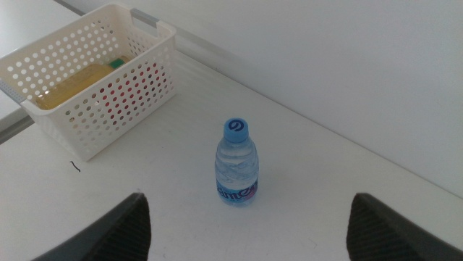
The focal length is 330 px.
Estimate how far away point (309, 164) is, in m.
0.560
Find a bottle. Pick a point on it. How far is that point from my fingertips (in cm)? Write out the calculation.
Where the fingertips would meet: pixel (247, 220), depth ≈ 11.9 cm
Bottle: pixel (236, 159), depth ≈ 41.7 cm
Ahead = object depth − fingertip depth = 41.7 − 11.9 = 29.8 cm
Right of the fingertips ≈ 0.5 cm
Down from the fingertips ≈ 0.2 cm
Straight-line distance = √(ahead² + right² + down²) = √(29.8² + 0.5² + 0.2²) = 29.8 cm
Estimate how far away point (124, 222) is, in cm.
9.6
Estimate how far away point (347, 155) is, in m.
0.572
